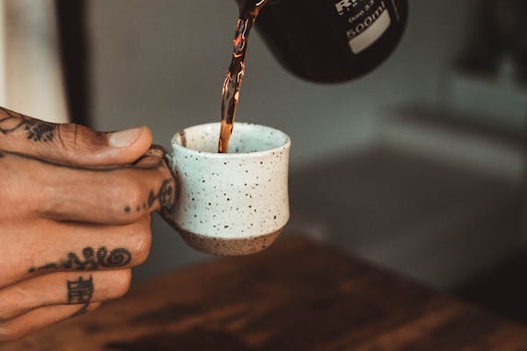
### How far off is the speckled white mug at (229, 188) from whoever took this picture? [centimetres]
About 51.3 cm.

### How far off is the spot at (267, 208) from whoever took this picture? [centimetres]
About 52.5 cm.

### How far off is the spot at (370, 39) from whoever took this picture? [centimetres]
About 55.9 cm.

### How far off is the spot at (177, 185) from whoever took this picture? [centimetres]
About 52.8 cm.

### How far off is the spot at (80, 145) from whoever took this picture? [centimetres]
About 49.2 cm.

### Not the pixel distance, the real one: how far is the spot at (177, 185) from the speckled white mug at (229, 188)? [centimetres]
About 2.7 cm.

